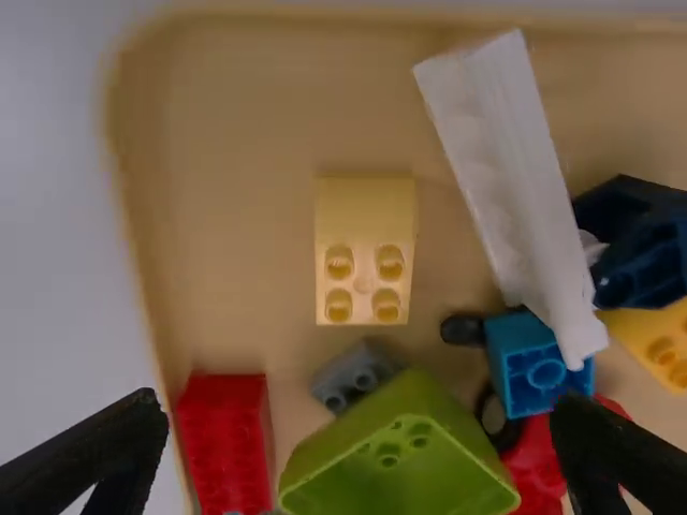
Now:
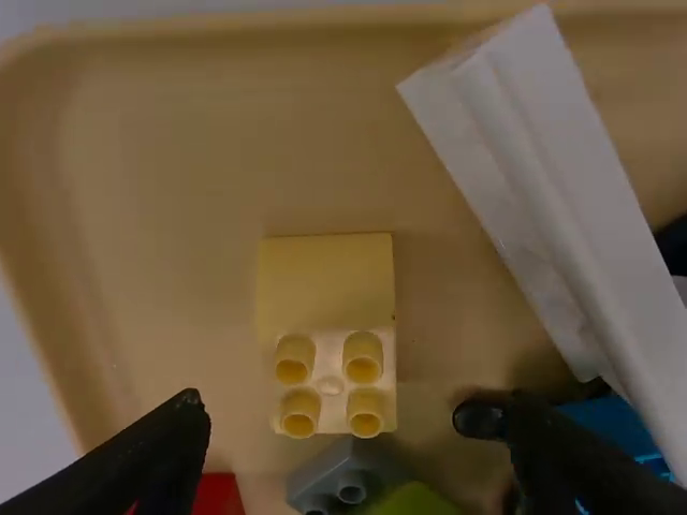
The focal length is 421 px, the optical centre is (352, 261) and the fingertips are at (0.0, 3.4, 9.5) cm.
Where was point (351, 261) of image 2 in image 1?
[385, 195]
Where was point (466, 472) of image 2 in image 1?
[445, 375]
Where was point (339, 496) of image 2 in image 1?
[354, 383]
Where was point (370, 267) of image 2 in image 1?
[399, 200]
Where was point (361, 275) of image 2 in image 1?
[392, 205]
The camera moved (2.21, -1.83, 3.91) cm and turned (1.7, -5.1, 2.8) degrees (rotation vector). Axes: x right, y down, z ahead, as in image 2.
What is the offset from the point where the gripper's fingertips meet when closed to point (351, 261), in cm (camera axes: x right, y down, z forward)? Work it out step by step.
Match in image 1: (385, 195)
Lens distortion: small
Corrected for the turn = (385, 195) rotated by (-1.7, 5.1, -2.8) degrees = (420, 205)
Shift in x = 420 - 351 = 69 px
Pixels from centre = 420 - 352 = 68 px
Depth = (focal length * move right - pixels from centre * move ahead) / shift = (421 * 2.21 - 68 * 3.91) / 69 = (930.41 - 265.88) / 69 = 664.53 / 69 = 9.6 cm
Right of the camera = (x - centre x) * depth / focal length = (351 - 352) * 9.6 / 421 = 0.0 cm
Down from the camera = (y - centre y) * depth / focal length = (261 - 261) * 9.6 / 421 = 0.0 cm
From the fingertips = (right, down, depth) - fingertips = (0.0, 0.0, 9.6) - (0.0, 3.4, 9.5) = (0.0, -3.4, 0.1) cm
Is that point where the fingertips would close? no
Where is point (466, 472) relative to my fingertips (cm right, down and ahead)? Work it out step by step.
Match in image 1: (445, 375)
Lens distortion: small
Corrected for the turn = (445, 375) rotated by (-1.7, 5.1, -2.8) degrees = (492, 386)
Shift in y = 386 - 472 = -86 px
Pixels from centre = 386 - 261 = 125 px
Depth = (focal length * move down - pixels from centre * move ahead) / shift = (421 * (-1.83) - 125 * 3.91) / (-86) = (-770.43 - 488.75) / (-86) = -1259.18 / (-86) = 14.6 cm
Right of the camera = (x - centre x) * depth / focal length = (466 - 352) * 14.6 / 421 = 4.0 cm
Down from the camera = (y - centre y) * depth / focal length = (472 - 261) * 14.6 / 421 = 7.3 cm
From the fingertips = (right, down, depth) - fingertips = (4.0, 7.3, 14.6) - (0.0, 3.4, 9.5) = (4.0, 3.9, 5.1) cm
Is that point where the fingertips would close? no
